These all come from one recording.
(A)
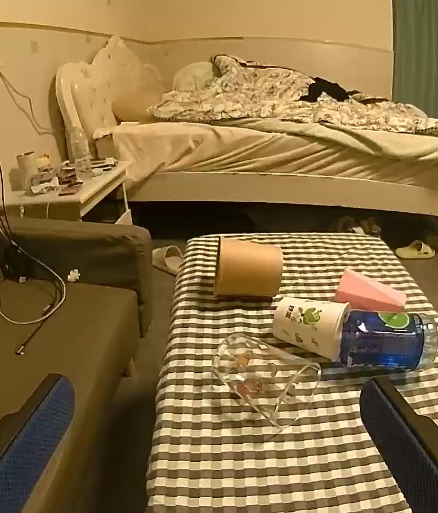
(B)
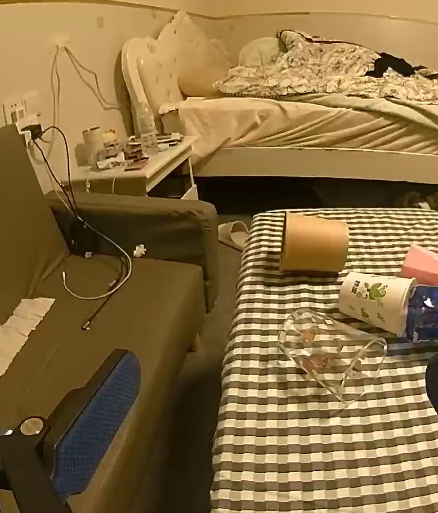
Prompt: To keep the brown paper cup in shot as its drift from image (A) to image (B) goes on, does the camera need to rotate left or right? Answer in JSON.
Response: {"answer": "right"}

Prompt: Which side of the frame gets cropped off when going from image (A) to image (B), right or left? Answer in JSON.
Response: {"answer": "right"}

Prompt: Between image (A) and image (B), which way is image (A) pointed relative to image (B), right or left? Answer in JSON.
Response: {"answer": "right"}

